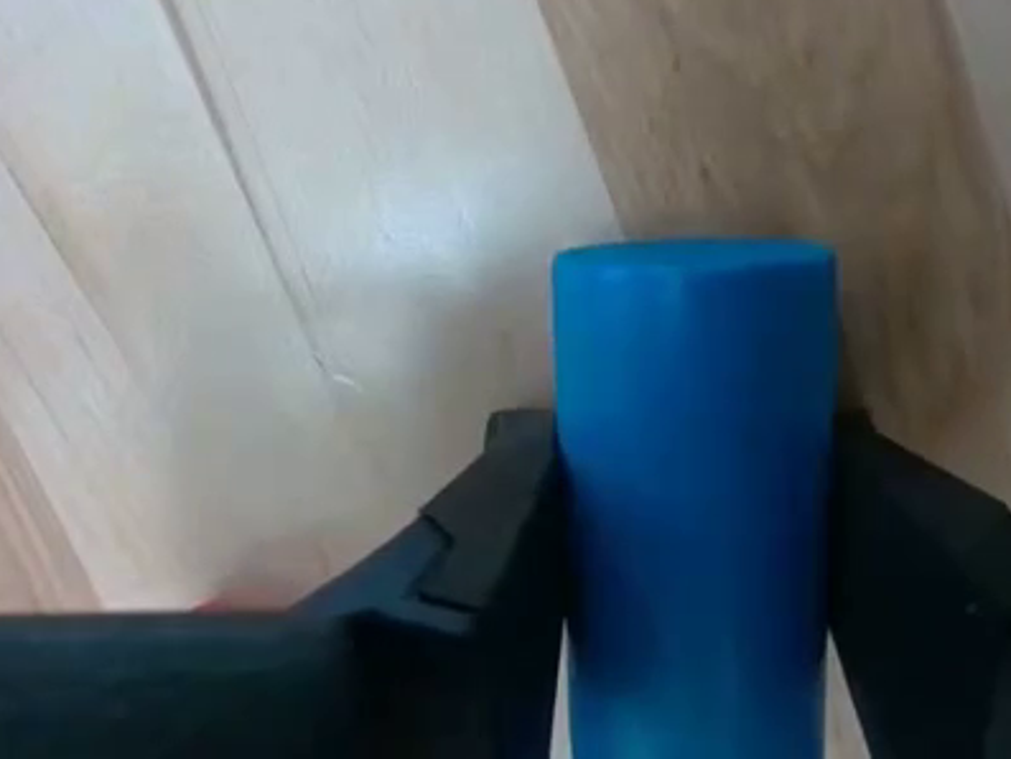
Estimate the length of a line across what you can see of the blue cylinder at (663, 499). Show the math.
True size: about 2.6 cm
Opposite edges: (574, 499), (823, 499)
Apparent size = 823 - 574 = 249 px
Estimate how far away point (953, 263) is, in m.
0.092
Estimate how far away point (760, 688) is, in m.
0.083
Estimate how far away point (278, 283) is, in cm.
9.4
